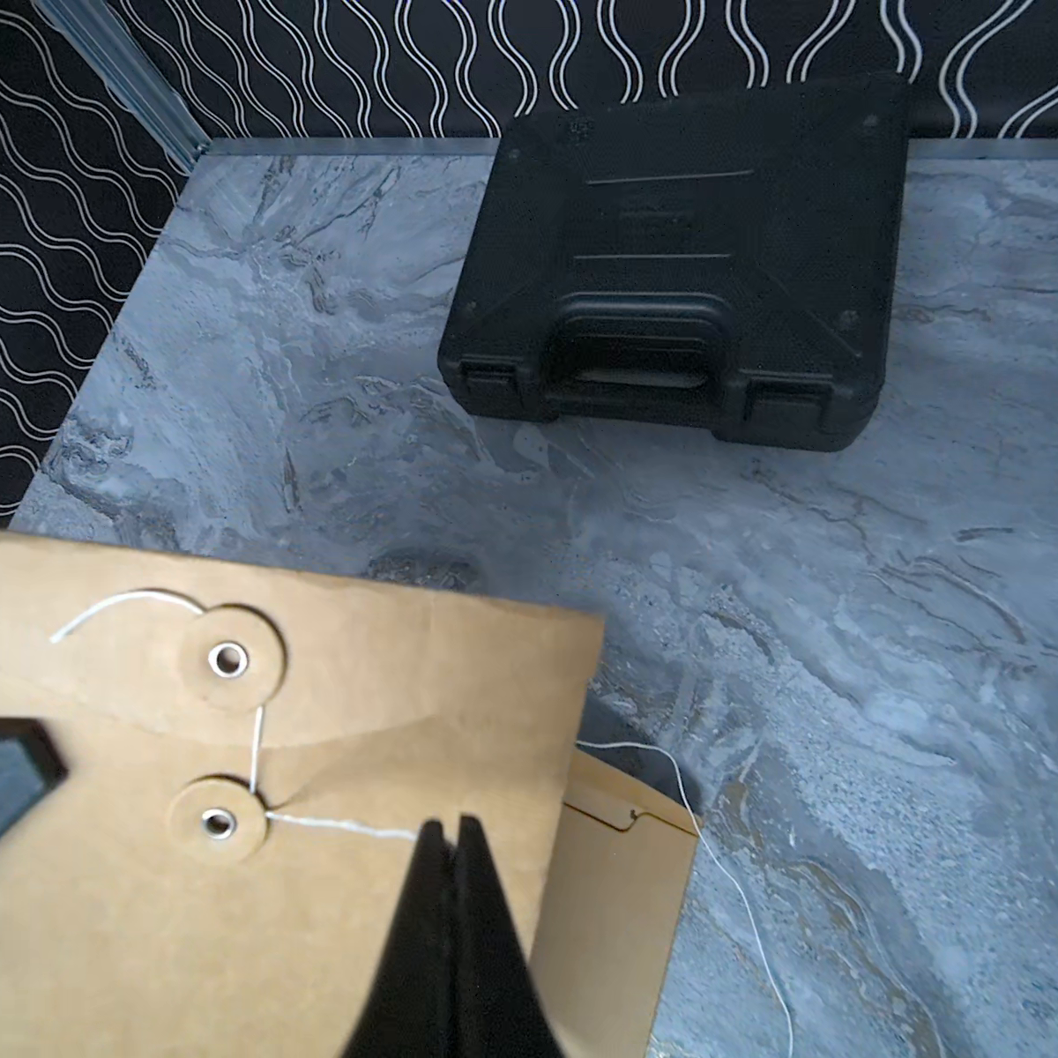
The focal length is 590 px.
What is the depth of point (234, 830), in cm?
14.5
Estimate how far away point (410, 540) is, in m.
0.406
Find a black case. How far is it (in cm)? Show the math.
Pixel: (678, 277)
Edge pixels: (476, 224), (894, 266)
Span in the image = √((894 - 476)² + (266 - 224)²) = 420 px
True span ≈ 23.1 cm
Depth = focal length · true span / span in the image = 590 · 23.1 / 420 = 32.5 cm
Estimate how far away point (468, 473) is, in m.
0.407
